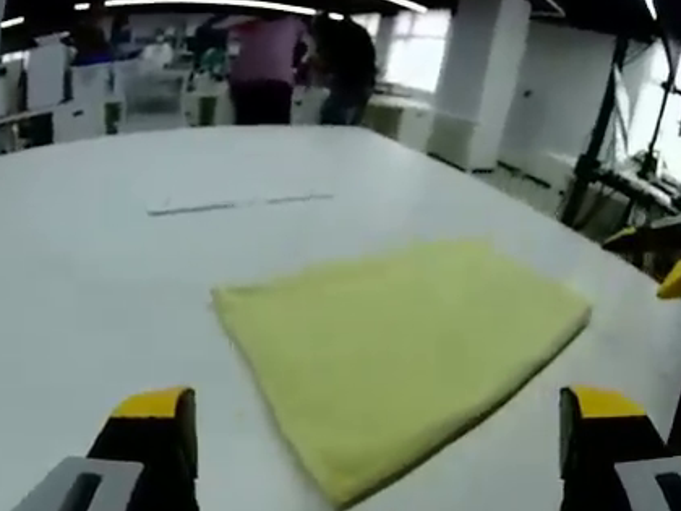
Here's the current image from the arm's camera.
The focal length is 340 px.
<question>what is distance of pixel 537,294 to the camera
No need to be exact. Spell it out.</question>
<answer>Three hundred sixty-six millimetres</answer>
<question>Which one is more in the foreground, pixel 469,493 or the yellow cloth at 402,352?</question>
<answer>Pixel 469,493</answer>
<question>How far apart are the yellow cloth at 402,352 and pixel 537,294 in real space, point to point? No need to be exact. Spell it out.</question>
<answer>Two hundred ten millimetres</answer>
<question>Ranking pixel 216,200 and pixel 492,33 by distance from the camera, which comes out farther?</question>
<answer>Pixel 492,33</answer>
<question>Range to pixel 260,203? No need to be exact. Spell it out.</question>
<answer>Five hundred two millimetres</answer>
<question>Report the depth value at pixel 148,166. No need to be exact. Spell it out.</question>
<answer>Five hundred ninety-two millimetres</answer>
<question>Distance of pixel 469,493 relative to pixel 424,20? No need to be exact. Spell it out.</question>
<answer>Six thousand three hundred twenty-six millimetres</answer>
